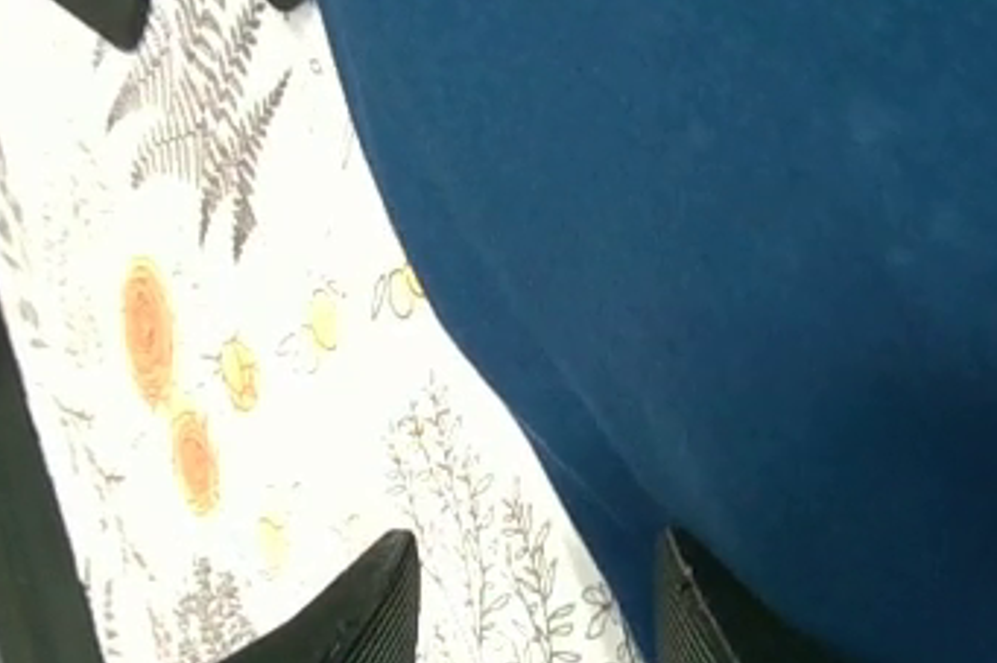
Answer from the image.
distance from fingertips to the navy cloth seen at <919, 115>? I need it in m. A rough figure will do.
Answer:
0.07
